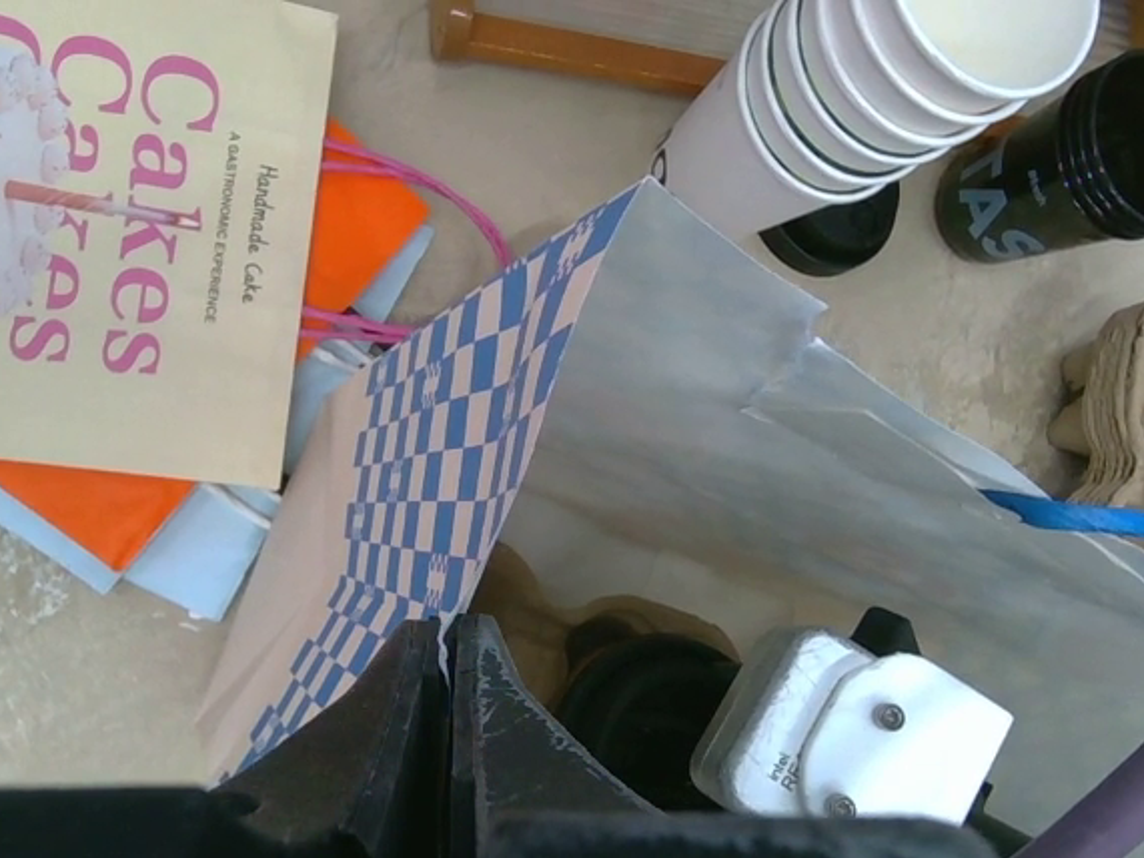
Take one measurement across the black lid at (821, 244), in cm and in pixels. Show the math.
Actual span ≈ 6.7 cm
Edges: (781, 259), (894, 218)
Span in pixels = sqrt((894 - 781)^2 + (259 - 218)^2) = 120 px
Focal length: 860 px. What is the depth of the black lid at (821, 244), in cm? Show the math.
Distance from the camera = focal length * actual span / span in pixels = 860 * 6.7 / 120 = 48.0 cm
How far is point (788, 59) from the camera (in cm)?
31.6
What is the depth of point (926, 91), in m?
0.283
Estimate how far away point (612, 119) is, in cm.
44.5
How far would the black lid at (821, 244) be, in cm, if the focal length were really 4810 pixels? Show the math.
Distance from the camera = focal length * actual span / span in pixels = 4810 * 6.7 / 120 = 268.6 cm
